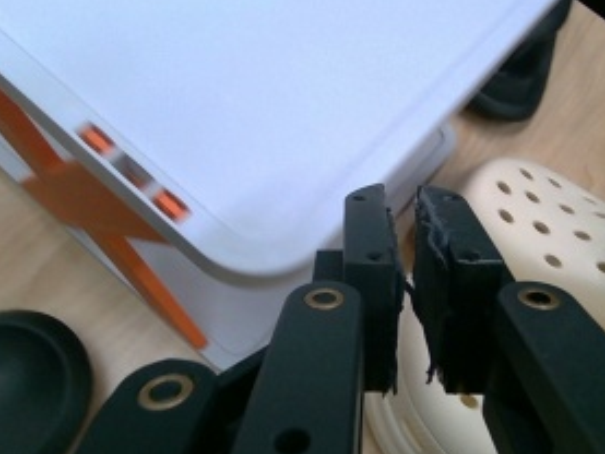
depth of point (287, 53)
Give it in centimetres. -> Close to 15.5 centimetres.
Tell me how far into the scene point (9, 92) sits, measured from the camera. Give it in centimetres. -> Roughly 14.1 centimetres from the viewpoint.
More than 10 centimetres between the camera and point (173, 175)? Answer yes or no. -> yes
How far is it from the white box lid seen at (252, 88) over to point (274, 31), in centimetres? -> 2.5 centimetres or so.
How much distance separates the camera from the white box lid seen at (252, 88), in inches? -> 5.8 inches.
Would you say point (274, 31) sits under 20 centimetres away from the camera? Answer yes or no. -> yes
